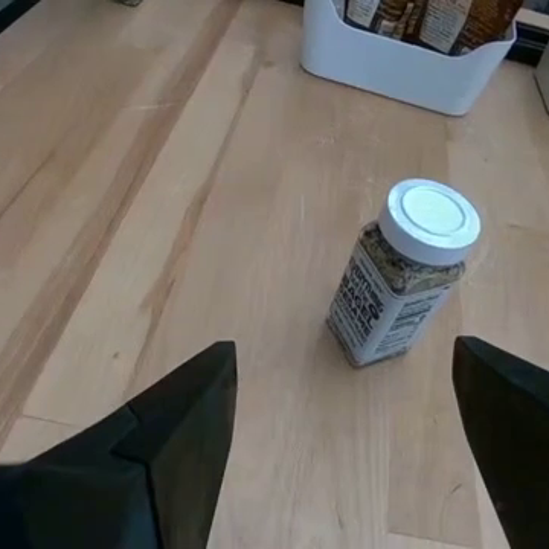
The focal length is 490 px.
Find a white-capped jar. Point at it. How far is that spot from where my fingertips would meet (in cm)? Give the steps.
Where the fingertips would meet: pixel (340, 360), depth ≈ 10.9 cm
White-capped jar: pixel (404, 269), depth ≈ 22.9 cm
Forward = object depth - fingertip depth = 22.9 - 10.9 = 12.0 cm
Right of the fingertips ≈ 4.2 cm
Down from the fingertips ≈ -2.2 cm
Distance = sqrt(forward^2 + right^2 + down^2) = sqrt(12.0^2 + 4.2^2 + (-2.2)^2) = 12.9 cm
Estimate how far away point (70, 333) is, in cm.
27.1
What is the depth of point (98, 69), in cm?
43.1
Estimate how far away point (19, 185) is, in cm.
33.1
